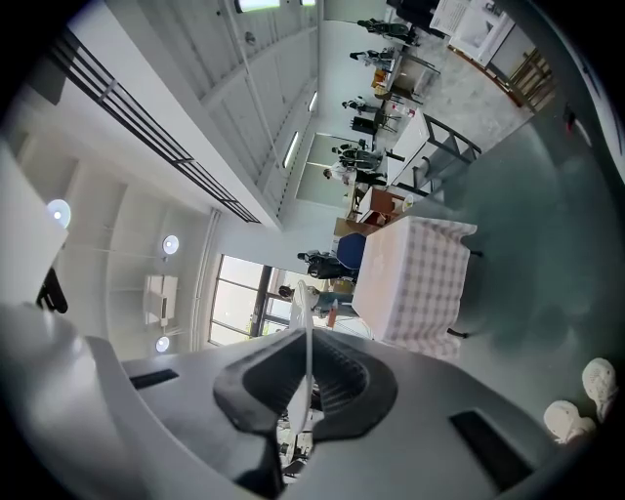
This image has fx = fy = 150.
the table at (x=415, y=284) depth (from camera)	59 cm.
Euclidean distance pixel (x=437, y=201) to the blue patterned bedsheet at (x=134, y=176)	Can't see any blue patterned bedsheet.
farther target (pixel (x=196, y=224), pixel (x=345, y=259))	Pixel (x=196, y=224).
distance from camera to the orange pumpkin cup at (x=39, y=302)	Orange pumpkin cup not visible.
